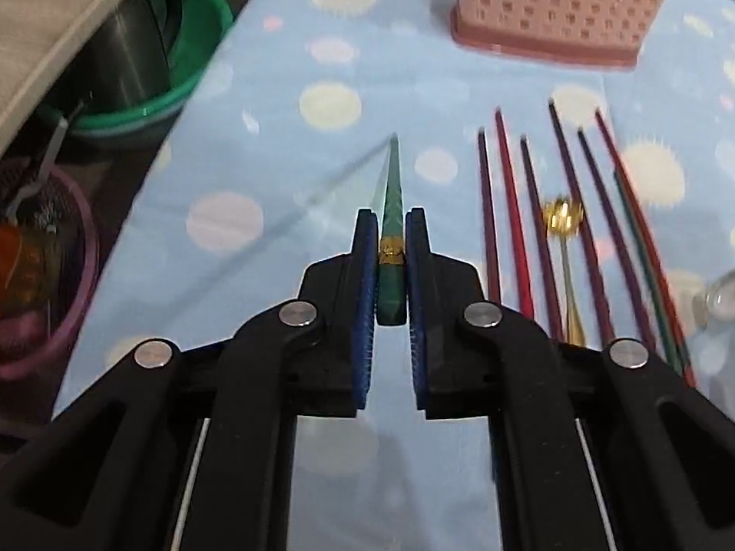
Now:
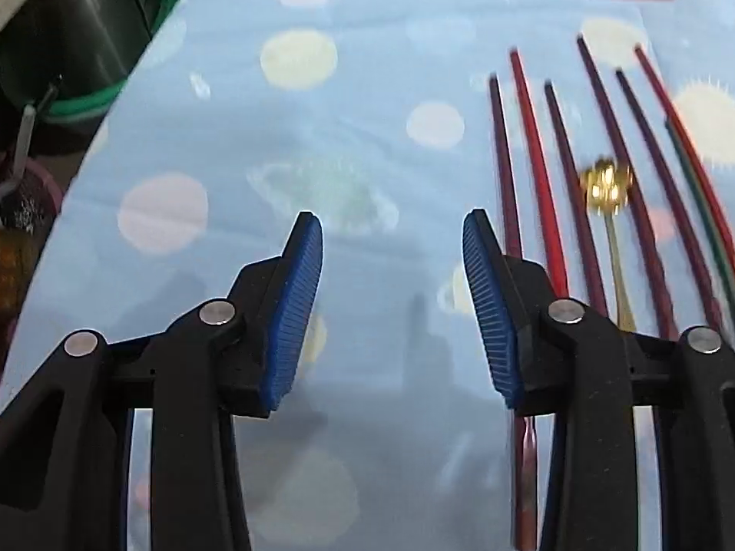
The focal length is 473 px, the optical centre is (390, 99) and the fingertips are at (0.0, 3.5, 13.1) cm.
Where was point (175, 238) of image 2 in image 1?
[235, 242]
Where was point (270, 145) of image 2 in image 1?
[310, 173]
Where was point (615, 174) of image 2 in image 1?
[569, 209]
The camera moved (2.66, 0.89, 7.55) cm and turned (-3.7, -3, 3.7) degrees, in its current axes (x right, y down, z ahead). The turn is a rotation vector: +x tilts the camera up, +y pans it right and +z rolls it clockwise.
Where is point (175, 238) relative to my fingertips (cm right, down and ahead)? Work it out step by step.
Same point in image 1: (235, 242)
Lens distortion: too large to triangulate
Depth by eye: about 19.6 cm
Right of the camera: about -10.0 cm
Down from the camera: about 6.5 cm
From the fingertips = (right, down, depth) - fingertips = (-10.0, 6.5, 19.6) - (0.0, 3.5, 13.1) = (-10.0, 3.0, 6.5) cm
Between the fingers? no
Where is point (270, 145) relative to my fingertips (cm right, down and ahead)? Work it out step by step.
Same point in image 1: (310, 173)
Lens distortion: small
Without the rotation = (310, 173) rotated by (3.7, 3, -3.7) degrees = (340, 146)
Shift in x = 340 - 270 = 70 px
Pixels from centre = 340 - 390 = -50 px
Depth = (focal length * move right - pixels from centre * move ahead) / shift = (473 * 2.66 - (-50) * 7.55) / 70 = (1258.18 - (-377.5)) / 70 = 1635.68 / 70 = 23.4 cm
Right of the camera: about -6.1 cm
Down from the camera: about 2.4 cm
From the fingertips = (right, down, depth) - fingertips = (-6.1, 2.4, 23.4) - (0.0, 3.5, 13.1) = (-6.1, -1.1, 10.3) cm
Between the fingers? no
